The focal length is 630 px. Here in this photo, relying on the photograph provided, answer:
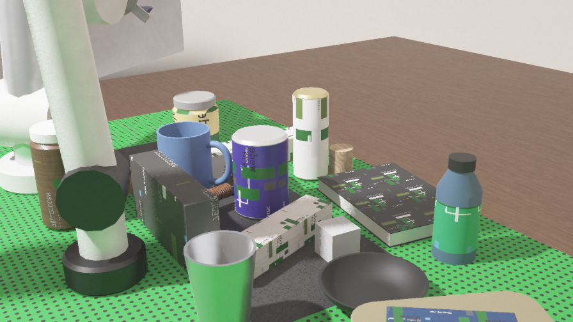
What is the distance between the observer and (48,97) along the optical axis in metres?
0.61

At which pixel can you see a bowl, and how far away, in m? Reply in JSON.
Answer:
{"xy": [371, 280], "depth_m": 0.683}

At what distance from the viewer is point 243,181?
0.81 meters

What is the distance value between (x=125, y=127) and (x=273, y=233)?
1.915 feet

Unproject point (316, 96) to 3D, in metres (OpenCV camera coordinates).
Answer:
(0.043, -0.093, 0.902)

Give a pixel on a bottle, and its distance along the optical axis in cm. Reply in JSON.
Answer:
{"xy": [457, 212], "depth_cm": 69.5}

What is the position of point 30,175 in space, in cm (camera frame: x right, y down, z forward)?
(-36.7, 2.1, 90.3)

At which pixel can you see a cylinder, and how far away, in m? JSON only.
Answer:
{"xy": [340, 158], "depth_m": 0.944}

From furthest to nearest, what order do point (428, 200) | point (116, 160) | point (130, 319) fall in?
point (428, 200) → point (116, 160) → point (130, 319)

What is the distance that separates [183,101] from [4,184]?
290 mm

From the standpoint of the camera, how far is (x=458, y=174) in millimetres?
691

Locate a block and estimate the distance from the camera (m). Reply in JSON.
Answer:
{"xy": [336, 237], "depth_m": 0.712}

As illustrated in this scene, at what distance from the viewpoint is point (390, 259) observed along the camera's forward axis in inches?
27.10

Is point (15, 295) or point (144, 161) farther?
point (144, 161)

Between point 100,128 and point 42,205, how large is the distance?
0.747ft

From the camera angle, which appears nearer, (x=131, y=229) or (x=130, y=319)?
(x=130, y=319)

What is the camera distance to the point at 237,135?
816 mm

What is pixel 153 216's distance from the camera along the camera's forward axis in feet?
2.55

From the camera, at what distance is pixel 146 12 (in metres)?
1.11

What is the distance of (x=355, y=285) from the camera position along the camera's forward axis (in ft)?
2.22

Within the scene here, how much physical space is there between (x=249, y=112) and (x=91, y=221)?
0.68 metres
